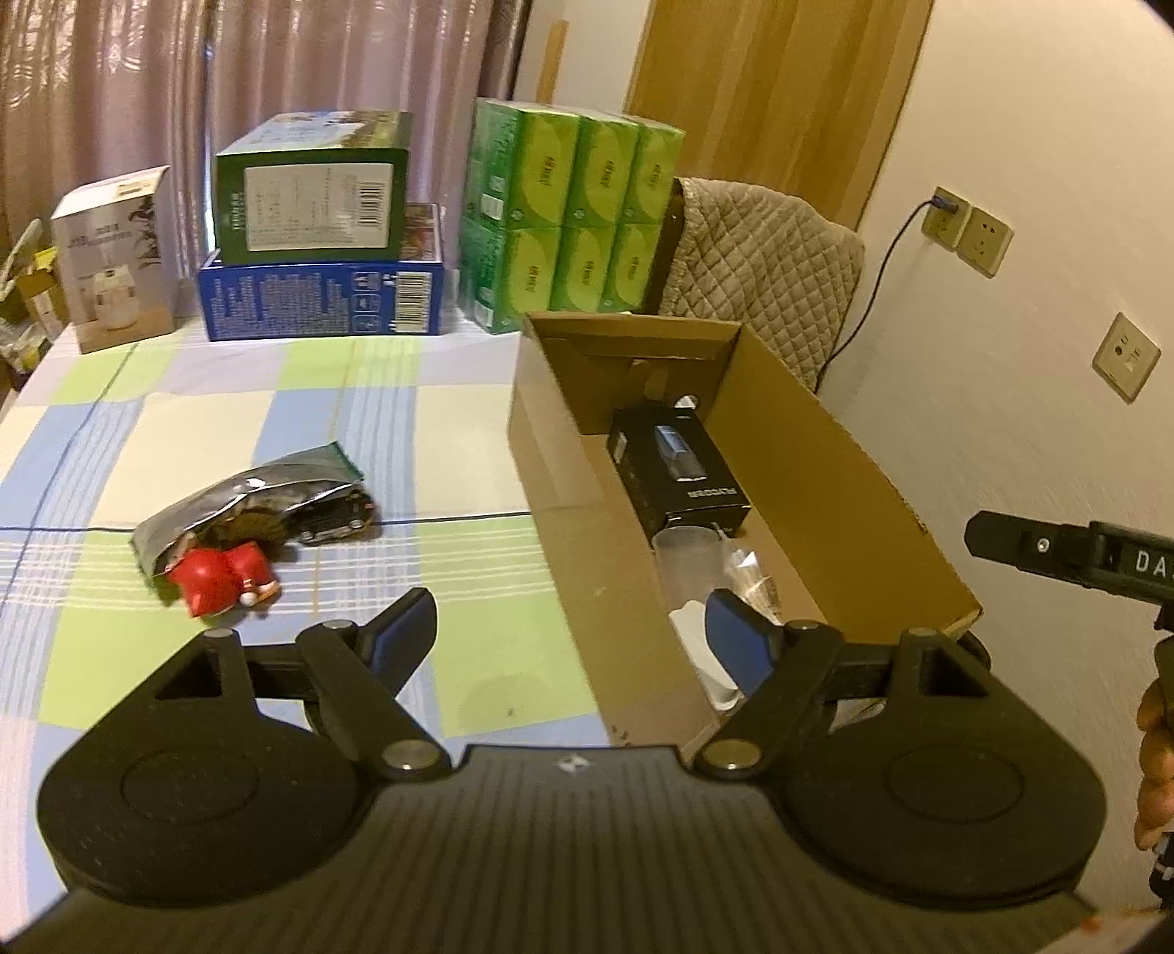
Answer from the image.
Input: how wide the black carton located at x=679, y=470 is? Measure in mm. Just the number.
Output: 88
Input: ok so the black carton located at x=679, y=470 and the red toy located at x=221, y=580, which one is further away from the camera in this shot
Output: black carton
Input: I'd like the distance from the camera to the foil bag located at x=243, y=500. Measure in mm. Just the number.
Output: 325
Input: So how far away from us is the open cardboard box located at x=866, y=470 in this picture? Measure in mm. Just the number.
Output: 362
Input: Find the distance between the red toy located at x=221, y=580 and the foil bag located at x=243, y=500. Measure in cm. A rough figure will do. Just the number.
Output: 6
